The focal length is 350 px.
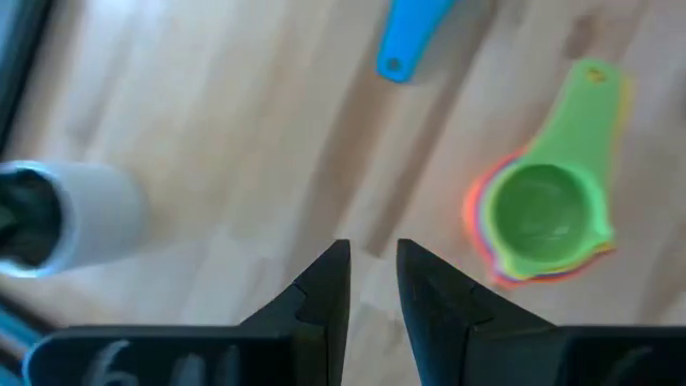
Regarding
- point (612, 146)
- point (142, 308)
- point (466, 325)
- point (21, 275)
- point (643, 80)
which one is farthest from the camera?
point (142, 308)

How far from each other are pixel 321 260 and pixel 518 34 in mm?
273

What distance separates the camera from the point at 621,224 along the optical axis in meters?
0.26

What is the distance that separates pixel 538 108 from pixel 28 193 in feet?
1.33

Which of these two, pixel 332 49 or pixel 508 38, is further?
pixel 332 49

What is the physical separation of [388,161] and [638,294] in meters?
0.21

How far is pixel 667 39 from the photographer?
0.25 meters

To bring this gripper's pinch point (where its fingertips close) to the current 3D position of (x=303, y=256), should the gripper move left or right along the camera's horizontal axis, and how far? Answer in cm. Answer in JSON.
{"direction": "left", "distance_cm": 4.7}

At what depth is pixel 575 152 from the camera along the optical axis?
0.21 m

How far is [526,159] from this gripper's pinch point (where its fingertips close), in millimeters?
150

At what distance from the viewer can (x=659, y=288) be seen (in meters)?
0.26

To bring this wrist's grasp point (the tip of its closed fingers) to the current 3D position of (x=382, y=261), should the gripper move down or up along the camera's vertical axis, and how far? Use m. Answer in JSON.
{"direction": "down", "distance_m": 0.036}

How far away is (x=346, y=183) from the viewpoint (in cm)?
30.0

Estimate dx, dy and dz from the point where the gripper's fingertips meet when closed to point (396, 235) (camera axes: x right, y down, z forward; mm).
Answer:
(33, 14, 183)

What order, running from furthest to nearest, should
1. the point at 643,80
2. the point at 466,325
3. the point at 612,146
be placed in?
1. the point at 643,80
2. the point at 612,146
3. the point at 466,325

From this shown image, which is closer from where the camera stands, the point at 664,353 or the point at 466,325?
the point at 664,353

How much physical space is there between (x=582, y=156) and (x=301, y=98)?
216 mm

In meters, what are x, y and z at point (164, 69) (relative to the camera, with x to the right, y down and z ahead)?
(-0.175, -0.123, 0.334)

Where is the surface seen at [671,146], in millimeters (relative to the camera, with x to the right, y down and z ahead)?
(239, -36, 252)

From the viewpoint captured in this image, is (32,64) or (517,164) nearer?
(517,164)

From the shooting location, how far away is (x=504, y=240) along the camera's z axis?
218 mm

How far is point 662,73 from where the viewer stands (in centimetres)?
25.2

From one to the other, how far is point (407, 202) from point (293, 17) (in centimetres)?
19.2

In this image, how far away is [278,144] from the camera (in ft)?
1.02

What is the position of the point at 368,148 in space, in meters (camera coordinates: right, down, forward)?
(0.019, -0.040, 0.296)

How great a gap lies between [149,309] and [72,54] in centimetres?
27.3

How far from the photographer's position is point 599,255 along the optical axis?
0.21m
